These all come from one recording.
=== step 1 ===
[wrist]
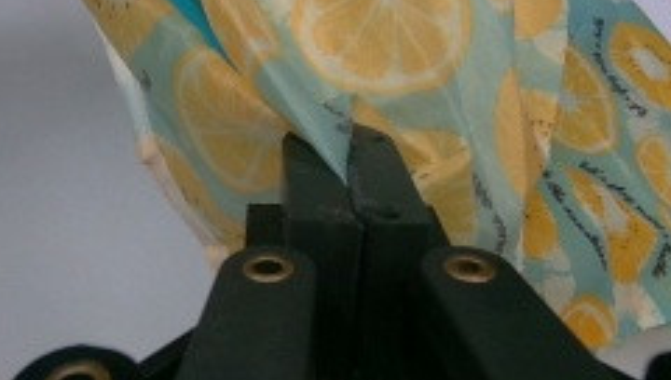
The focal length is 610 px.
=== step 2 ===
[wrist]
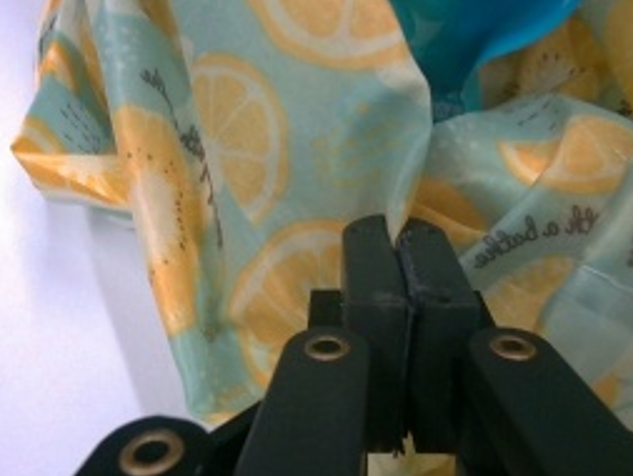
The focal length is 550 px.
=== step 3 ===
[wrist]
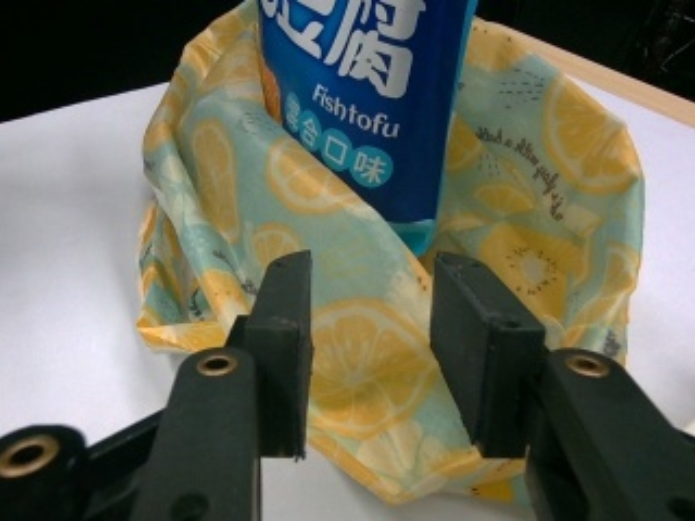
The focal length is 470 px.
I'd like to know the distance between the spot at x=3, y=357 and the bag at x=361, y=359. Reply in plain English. Close to 18.2 cm.
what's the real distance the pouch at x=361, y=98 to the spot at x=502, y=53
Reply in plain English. It comes to 6.9 cm.
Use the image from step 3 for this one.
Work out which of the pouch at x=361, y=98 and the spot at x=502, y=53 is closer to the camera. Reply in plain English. The pouch at x=361, y=98 is in front.
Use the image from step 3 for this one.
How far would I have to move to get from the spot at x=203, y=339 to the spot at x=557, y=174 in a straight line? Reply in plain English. They're about 15.3 cm apart.
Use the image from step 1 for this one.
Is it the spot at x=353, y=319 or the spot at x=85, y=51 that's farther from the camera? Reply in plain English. Probably the spot at x=85, y=51.
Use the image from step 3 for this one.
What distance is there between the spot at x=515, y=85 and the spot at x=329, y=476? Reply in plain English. 16.8 cm or so.
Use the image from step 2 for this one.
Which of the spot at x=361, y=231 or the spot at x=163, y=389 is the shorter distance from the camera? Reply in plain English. It looks like the spot at x=361, y=231 is nearer.
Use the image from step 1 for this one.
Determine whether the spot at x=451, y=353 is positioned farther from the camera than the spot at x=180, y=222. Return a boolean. false
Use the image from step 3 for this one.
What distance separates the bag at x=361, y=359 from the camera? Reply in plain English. I'd estimate 16.2 cm.
